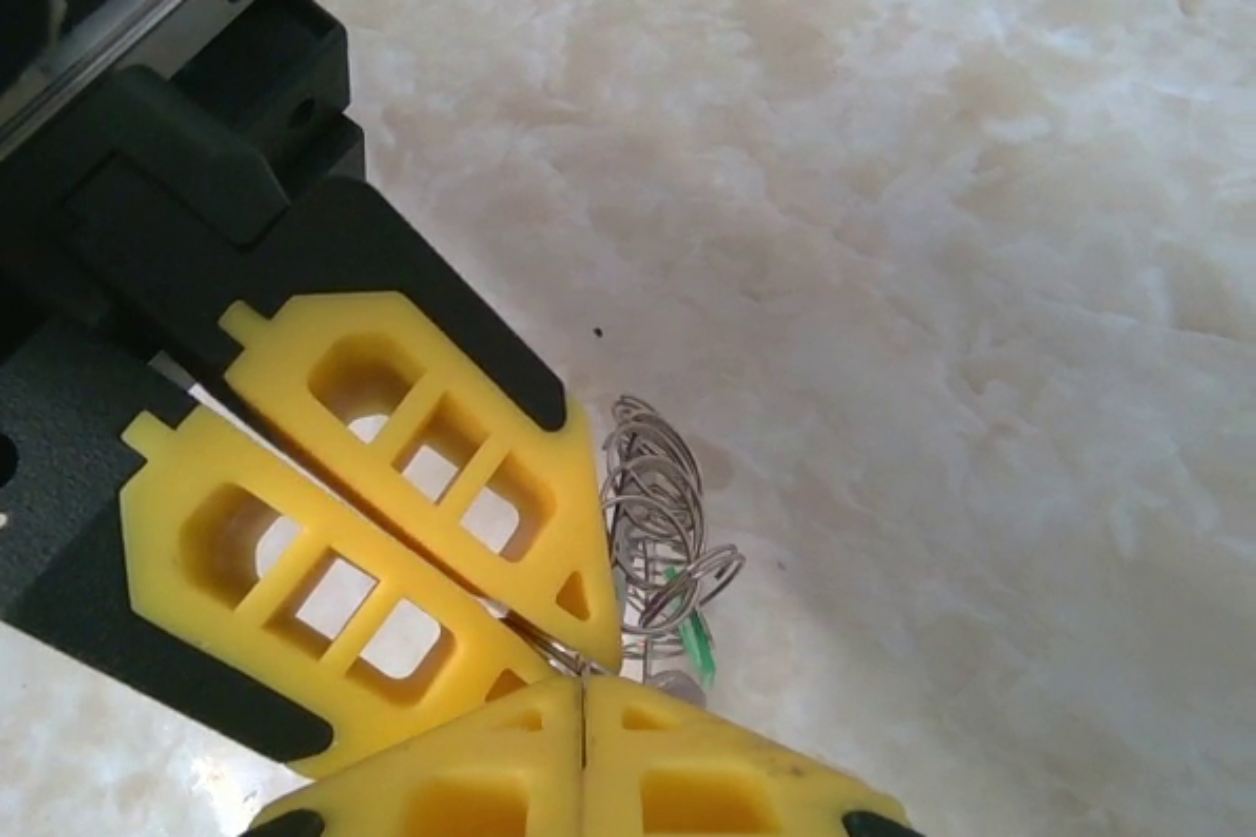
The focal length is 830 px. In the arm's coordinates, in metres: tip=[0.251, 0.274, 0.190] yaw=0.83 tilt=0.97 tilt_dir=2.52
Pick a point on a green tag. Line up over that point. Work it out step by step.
Green tag: at (698, 644)
Where the gripper would land: (682, 815)
Error right in the image: about 0.008 m
Error up in the image: about 0.049 m
Image right, in the arm's axes = (cos(yaw), sin(yaw)) = (cos(0.83), sin(0.83)) = (0.675, 0.738)
Image up, in the arm's axes = (-sin(yaw), cos(yaw)) = (-0.738, 0.675)
Move = error right * image right + error up * image up = 0.008 * (0.675, 0.738) + 0.049 * (-0.738, 0.675) = (-0.031, 0.039) m
Target = tip + move = (0.251, 0.274) + (-0.031, 0.039) = (0.220, 0.313) m
Distance to move = sqrt((-0.031)^2 + 0.039^2) = 0.050 m
Lined up before moving (within 0.02 m)? 0.050 >= 0.02, so no
